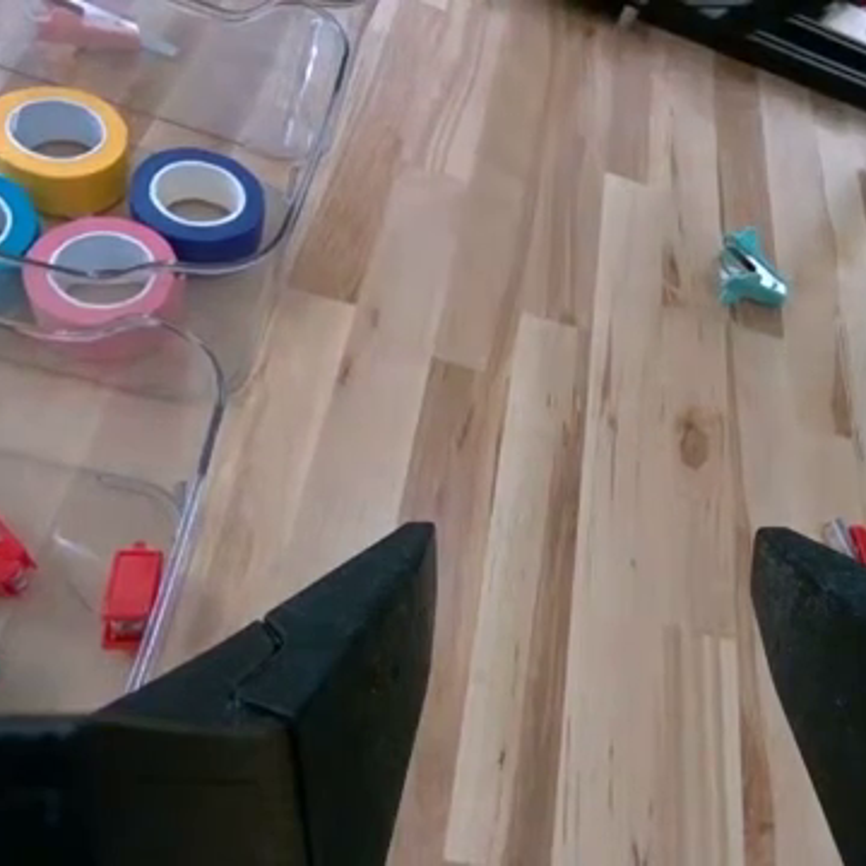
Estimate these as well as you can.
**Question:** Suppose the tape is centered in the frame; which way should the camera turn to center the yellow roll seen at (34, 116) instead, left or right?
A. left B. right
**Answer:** A

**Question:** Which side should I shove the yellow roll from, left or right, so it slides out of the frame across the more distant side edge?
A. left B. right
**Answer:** A

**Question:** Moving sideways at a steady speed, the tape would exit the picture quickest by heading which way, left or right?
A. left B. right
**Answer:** A

